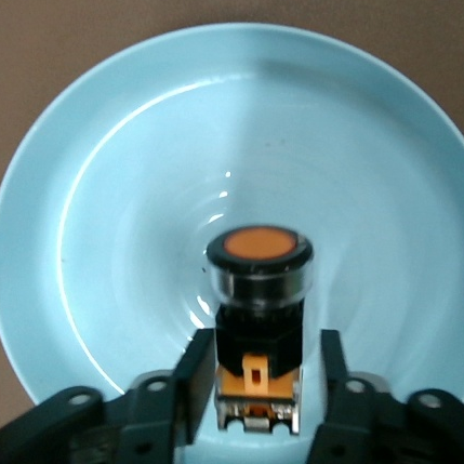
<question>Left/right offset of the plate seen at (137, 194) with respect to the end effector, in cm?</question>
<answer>left 4.8 centimeters</answer>
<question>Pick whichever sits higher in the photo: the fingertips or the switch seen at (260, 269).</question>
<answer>the switch seen at (260, 269)</answer>
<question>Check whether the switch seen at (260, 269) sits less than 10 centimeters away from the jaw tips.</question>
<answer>yes</answer>
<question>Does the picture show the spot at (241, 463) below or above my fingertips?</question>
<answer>below</answer>
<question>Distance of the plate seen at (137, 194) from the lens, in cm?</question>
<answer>~15.8 centimeters</answer>
